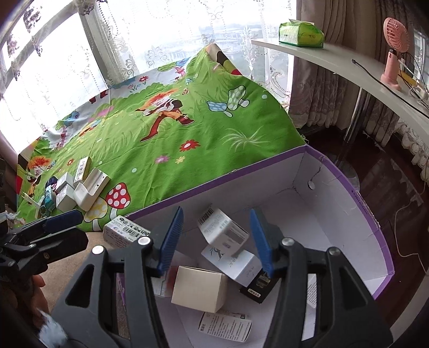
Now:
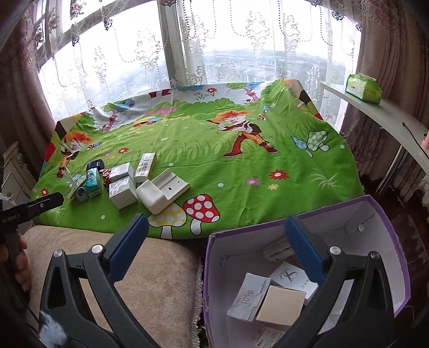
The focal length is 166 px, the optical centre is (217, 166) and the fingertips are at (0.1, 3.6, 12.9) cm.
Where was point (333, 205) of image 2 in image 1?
[248, 167]
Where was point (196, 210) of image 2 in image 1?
[114, 199]
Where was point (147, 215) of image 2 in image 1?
[83, 214]
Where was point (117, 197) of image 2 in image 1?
[61, 205]
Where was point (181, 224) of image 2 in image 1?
[103, 215]
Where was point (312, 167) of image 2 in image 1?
[225, 127]
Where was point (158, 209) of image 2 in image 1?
[88, 206]
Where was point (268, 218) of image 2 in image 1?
[171, 193]
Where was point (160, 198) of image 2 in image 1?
[86, 196]
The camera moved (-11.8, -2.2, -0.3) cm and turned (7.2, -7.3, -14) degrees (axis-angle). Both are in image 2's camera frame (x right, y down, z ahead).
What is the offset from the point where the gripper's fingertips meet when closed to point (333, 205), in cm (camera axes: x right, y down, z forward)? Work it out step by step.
Same point in image 1: (248, 167)
Lens distortion: too large to triangulate
Estimated depth ≈ 20.7 cm
Right of the camera ≈ 18.3 cm
Down from the camera ≈ 6.2 cm
Offset = (right, down, depth) − fingertips = (18.3, 6.2, 20.7) − (0.1, 3.6, 12.9) = (18.2, 2.6, 7.8) cm
Would the fingertips close on that exact spot? no
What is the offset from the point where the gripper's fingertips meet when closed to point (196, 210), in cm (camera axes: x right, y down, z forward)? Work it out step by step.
Same point in image 1: (114, 199)
Lens distortion: too large to triangulate
Estimated depth ≈ 24.8 cm
Right of the camera = (x − centre x) × depth / focal length = (196 − 217) × 24.8 / 166 = -3.1 cm
Down from the camera = (y − centre y) × depth / focal length = (210 − 166) × 24.8 / 166 = 6.6 cm
Offset = (right, down, depth) − fingertips = (-3.1, 6.6, 24.8) − (0.1, 3.6, 12.9) = (-3.2, 3.0, 11.9) cm
Would the fingertips close on that exact spot? no
